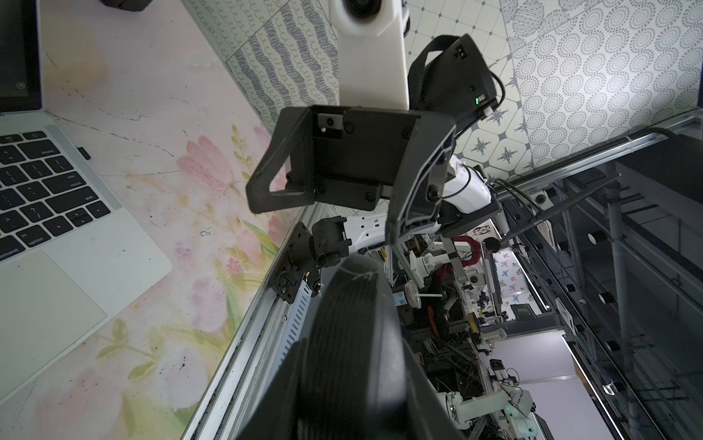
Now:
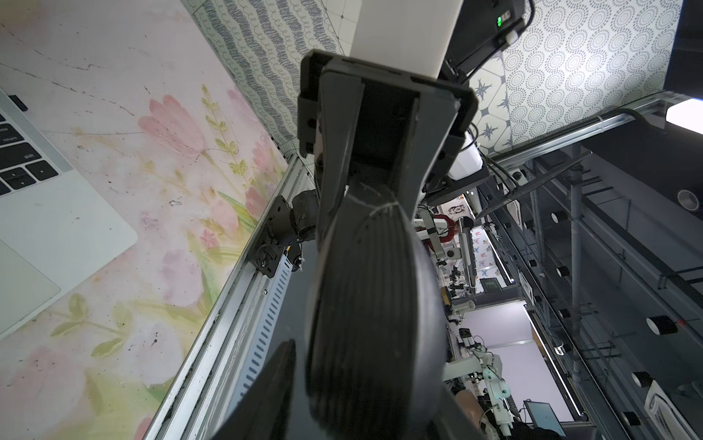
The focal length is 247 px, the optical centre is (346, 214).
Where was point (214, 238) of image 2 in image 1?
[238, 265]
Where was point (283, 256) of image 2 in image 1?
[303, 282]
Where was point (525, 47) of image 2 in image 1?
[540, 73]
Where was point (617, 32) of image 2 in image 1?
[638, 54]
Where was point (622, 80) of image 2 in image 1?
[650, 99]
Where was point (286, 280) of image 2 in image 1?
[305, 306]
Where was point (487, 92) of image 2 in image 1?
[504, 117]
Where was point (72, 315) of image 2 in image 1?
[114, 339]
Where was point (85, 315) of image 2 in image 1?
[124, 339]
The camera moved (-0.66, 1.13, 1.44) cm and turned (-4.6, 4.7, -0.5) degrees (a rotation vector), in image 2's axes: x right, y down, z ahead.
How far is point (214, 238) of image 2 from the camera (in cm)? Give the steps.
In image 1: (238, 265)
Lens distortion: small
With the camera's turn undone = (238, 265) rotated by (4.6, -4.7, 0.5) degrees = (214, 245)
Disparity in y = 245 - 238 = 7 px, too small to triangulate
Depth ≈ 41.5 cm
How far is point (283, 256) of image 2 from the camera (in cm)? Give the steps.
In image 1: (303, 282)
Lens distortion: small
With the camera's turn undone = (303, 282) rotated by (4.6, -4.7, 0.5) degrees = (282, 262)
Disparity in y = 262 - 256 = 6 px, too small to triangulate
Depth ≈ 56.7 cm
